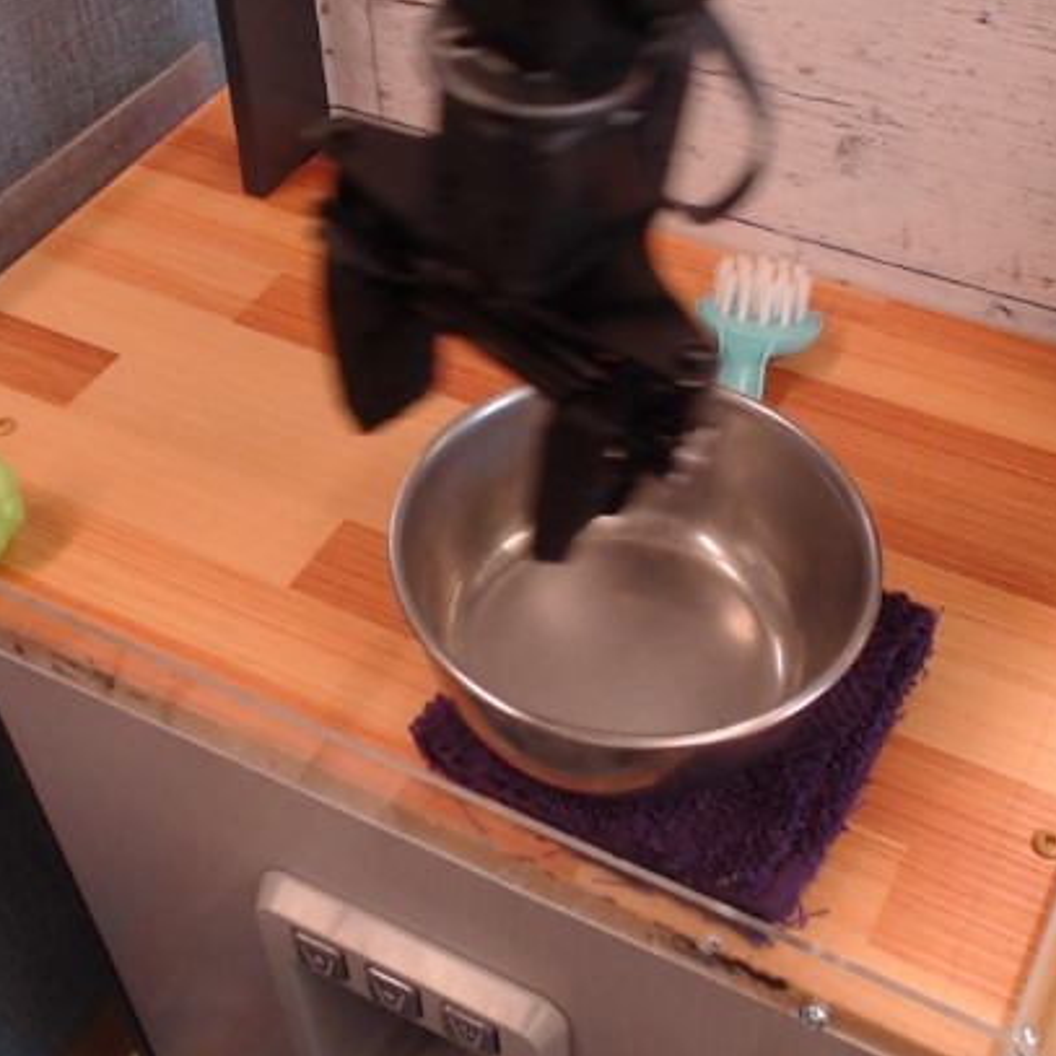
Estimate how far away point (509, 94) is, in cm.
27.1
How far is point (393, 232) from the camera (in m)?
0.338
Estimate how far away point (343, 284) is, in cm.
33.8
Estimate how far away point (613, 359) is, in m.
0.312
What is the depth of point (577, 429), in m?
0.311
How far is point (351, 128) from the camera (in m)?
0.334
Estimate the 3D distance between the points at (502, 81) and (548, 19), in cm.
1.4
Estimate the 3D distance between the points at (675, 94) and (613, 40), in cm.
3.3
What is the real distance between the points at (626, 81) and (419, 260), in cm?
7.5
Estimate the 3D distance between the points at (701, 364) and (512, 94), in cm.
6.3
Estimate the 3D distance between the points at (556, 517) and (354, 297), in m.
0.064
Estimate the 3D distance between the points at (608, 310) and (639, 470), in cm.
5.0
